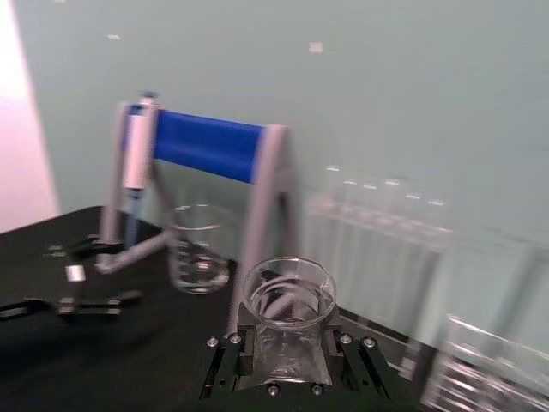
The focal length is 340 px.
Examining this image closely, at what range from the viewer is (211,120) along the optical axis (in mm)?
433

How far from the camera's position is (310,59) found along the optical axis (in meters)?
0.423

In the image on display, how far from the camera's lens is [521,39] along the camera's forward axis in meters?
0.304

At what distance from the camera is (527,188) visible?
1.102 ft

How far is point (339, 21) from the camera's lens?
0.388m

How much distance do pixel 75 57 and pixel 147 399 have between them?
0.690 m

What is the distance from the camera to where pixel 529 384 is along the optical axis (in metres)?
0.375

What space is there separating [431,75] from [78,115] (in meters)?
0.744

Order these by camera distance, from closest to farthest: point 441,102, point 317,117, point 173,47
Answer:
point 441,102 < point 317,117 < point 173,47

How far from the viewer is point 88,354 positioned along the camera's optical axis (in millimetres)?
403

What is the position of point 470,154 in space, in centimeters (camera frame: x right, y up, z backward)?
(21.0, 5.4, -35.5)

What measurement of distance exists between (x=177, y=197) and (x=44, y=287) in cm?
35.5

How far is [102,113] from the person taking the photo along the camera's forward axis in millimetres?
713

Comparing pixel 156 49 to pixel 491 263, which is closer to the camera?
pixel 491 263

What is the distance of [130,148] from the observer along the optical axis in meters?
0.474

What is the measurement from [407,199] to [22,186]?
986 millimetres

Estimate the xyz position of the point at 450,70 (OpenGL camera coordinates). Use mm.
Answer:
(182, 138, -342)

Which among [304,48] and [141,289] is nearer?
[304,48]

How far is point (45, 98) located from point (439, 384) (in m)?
0.998

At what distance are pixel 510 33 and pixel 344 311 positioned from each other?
389 millimetres

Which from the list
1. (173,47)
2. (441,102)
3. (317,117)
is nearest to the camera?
(441,102)

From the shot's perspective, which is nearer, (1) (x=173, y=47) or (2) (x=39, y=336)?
(2) (x=39, y=336)

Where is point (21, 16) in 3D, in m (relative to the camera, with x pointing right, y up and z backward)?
(-0.576, 0.436, -0.771)
